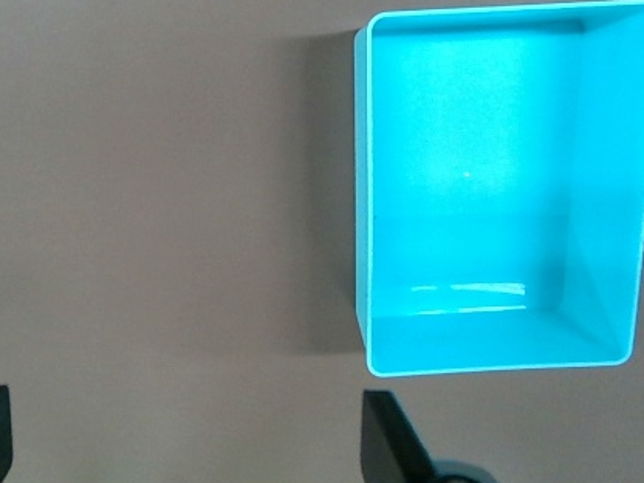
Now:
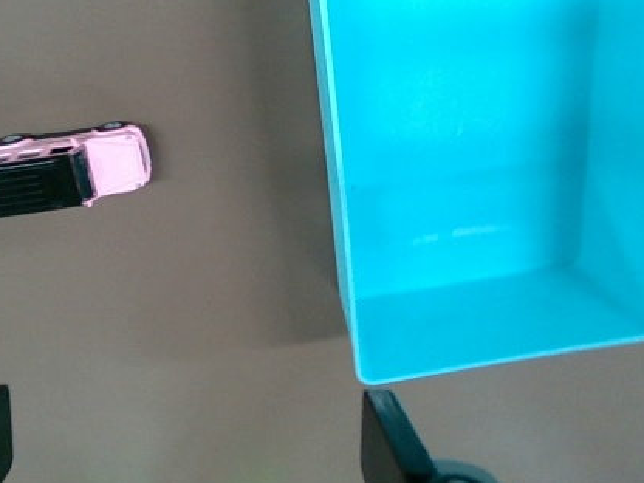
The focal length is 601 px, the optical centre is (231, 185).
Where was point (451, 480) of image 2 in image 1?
on the gripper
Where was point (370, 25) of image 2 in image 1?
[401, 87]
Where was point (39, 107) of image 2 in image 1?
[135, 120]
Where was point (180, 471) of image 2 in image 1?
[195, 470]
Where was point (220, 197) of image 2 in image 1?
[267, 212]
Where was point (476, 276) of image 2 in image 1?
[474, 311]
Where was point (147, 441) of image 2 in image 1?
[171, 435]
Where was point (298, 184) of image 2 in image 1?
[331, 209]
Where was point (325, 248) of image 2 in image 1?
[348, 268]
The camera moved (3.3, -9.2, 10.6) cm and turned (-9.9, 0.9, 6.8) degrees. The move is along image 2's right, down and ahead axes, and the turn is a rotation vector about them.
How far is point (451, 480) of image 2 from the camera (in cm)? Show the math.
Same point in image 1: it moves with the camera, so can't triangulate
Depth: about 10.7 cm
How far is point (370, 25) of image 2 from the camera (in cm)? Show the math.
Same point in image 1: (401, 87)
Lens distortion: small
Without the rotation = (401, 87) rotated by (9.9, -0.9, -6.8) degrees = (379, -43)
Parallax in y = -43 - 25 = -68 px
Pixels from centre = -43 - 185 = -228 px
Depth = (focal length * move down - pixels from centre * move ahead) / parallax = (601 * (-9.2) - (-228) * 10.6) / (-68) = (-5529.2 - (-2416.8)) / (-68) = -3112.4 / (-68) = 45.8 cm
